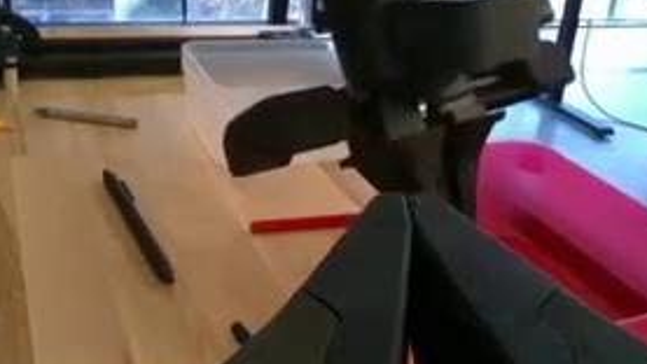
Is it the case that point (613, 61) lies farther from the camera than point (307, 145)?
yep
I want to know how far point (59, 211) is from the camera.
493mm
What depth would a depth sensor at the camera report for point (638, 166)?
2847mm
Tell me the distance from the camera to point (405, 43).
368mm
Can you estimate how far point (405, 43) is from point (638, 166)?
2736mm
How much farther from the camera is point (174, 171) than point (103, 225)?
78mm
For the log: distance between point (613, 61) and point (174, 171)?
4059mm
